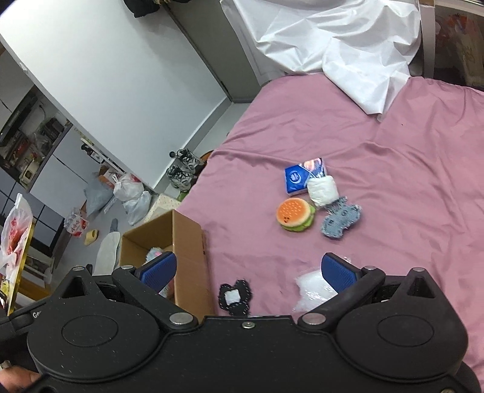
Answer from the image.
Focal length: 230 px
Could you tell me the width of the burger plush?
Somewhere near 6.1 centimeters.
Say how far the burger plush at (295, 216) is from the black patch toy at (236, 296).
Roughly 15.0 centimeters in a straight line.
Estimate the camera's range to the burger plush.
Roughly 32.7 centimeters from the viewpoint.
